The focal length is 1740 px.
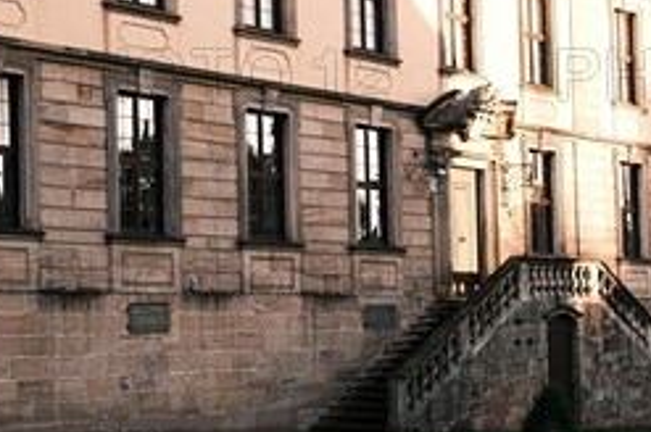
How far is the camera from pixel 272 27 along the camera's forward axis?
32187mm

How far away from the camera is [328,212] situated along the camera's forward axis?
107ft

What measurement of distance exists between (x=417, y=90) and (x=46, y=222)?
35.1ft

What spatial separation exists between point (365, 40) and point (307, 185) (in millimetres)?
3733

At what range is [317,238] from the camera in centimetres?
3245

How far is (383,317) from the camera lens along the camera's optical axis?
3385cm

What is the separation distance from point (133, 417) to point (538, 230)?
14.1 metres

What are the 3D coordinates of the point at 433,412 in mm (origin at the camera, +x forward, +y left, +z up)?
(31431, -1931, -3508)

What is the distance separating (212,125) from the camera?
30316 millimetres

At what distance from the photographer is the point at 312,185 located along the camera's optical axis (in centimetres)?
3241

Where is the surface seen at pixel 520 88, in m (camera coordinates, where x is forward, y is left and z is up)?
(38.77, -4.33, 2.84)

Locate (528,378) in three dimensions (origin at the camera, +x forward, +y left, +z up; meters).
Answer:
(34.28, -3.96, -3.16)

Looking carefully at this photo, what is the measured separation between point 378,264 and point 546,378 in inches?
170

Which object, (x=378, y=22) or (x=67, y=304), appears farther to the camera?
(x=378, y=22)

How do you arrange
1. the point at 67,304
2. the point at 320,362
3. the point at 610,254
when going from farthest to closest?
the point at 610,254, the point at 320,362, the point at 67,304

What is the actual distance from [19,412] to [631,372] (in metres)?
15.8

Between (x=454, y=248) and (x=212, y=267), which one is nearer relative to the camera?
(x=212, y=267)

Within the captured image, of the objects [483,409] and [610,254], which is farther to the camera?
[610,254]

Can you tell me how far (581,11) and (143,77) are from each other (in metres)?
15.3

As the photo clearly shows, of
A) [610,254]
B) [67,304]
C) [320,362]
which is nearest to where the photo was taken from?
[67,304]

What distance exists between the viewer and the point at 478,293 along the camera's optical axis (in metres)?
33.2

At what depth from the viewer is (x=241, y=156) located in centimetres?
3089

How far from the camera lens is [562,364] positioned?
35918 mm
